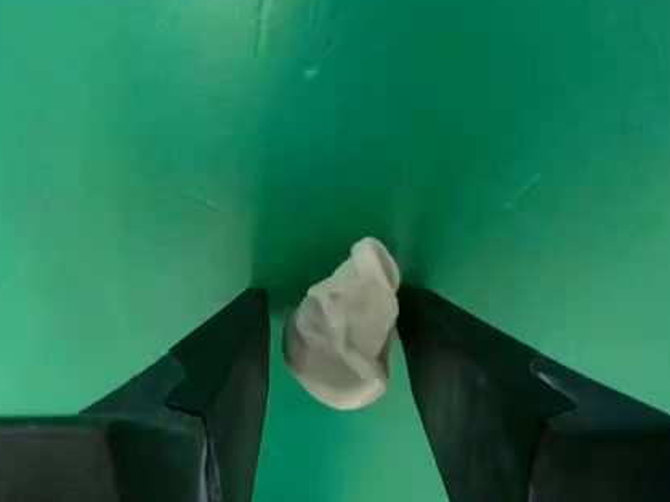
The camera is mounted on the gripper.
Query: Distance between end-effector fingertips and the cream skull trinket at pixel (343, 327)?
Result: 1.3 centimetres
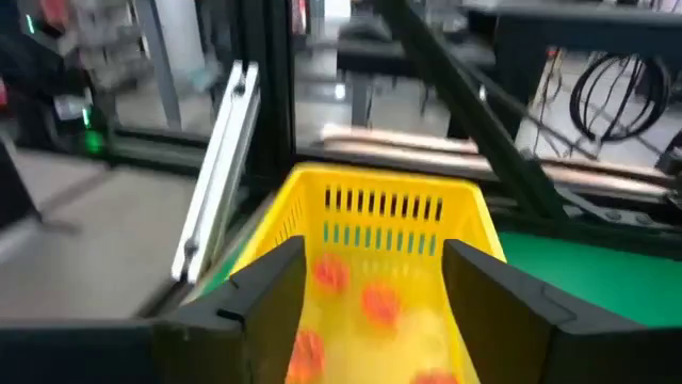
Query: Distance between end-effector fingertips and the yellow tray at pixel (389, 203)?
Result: 10.3 centimetres
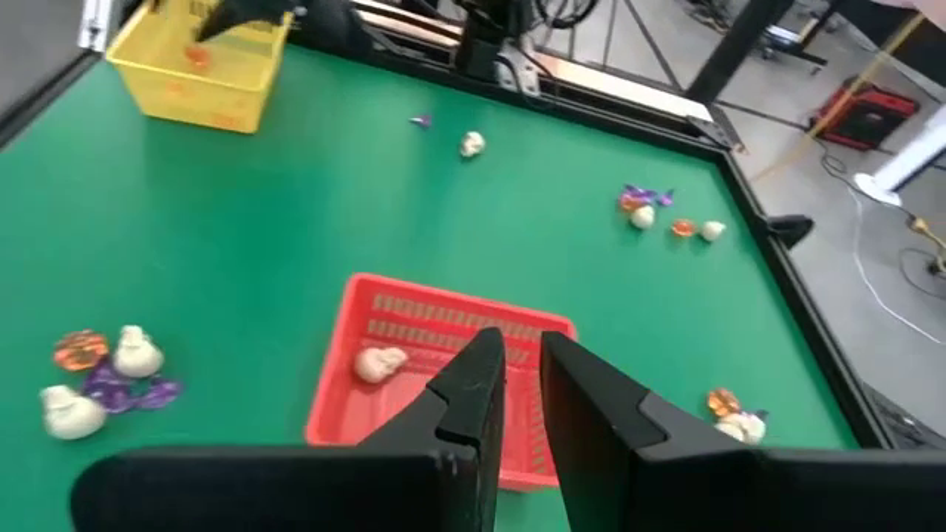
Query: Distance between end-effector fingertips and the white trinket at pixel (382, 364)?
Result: 21.7 centimetres
